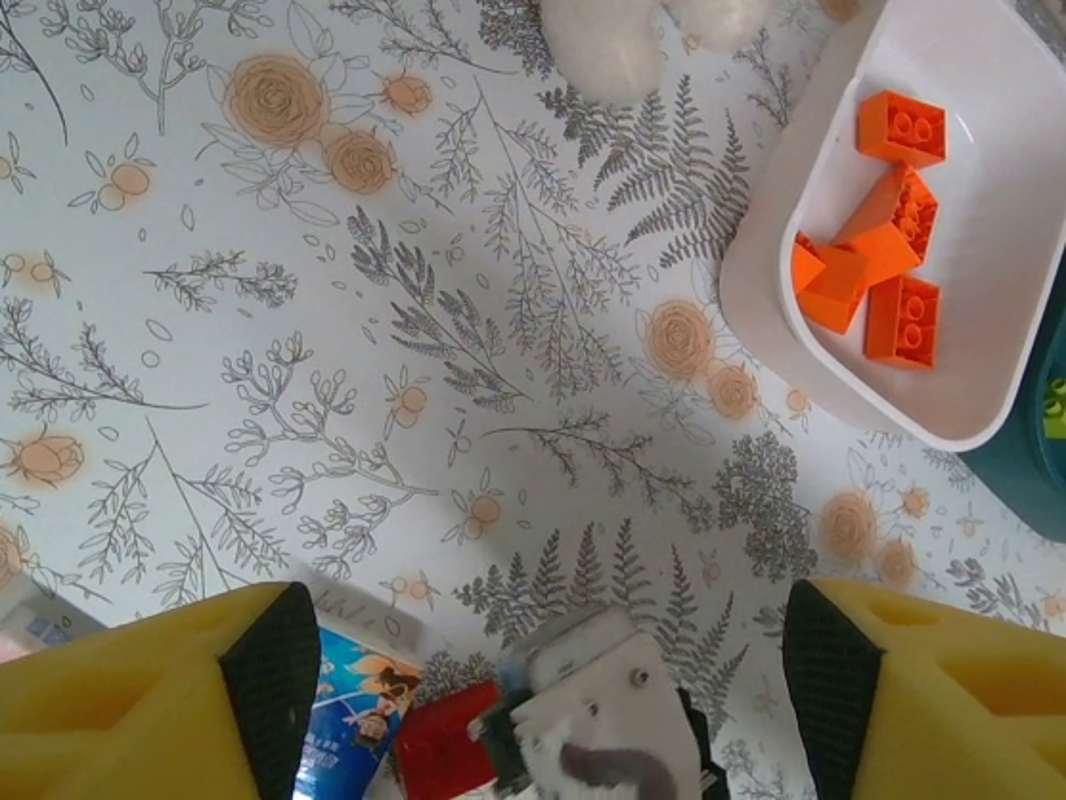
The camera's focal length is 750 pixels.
**Is the pixel column number of the orange brick at (888, 230) lower than that of the image's centre column?**
No

**If the orange brick at (888, 230) were shoved to the right across the picture, would it head toward the edge or the middle?**
The edge

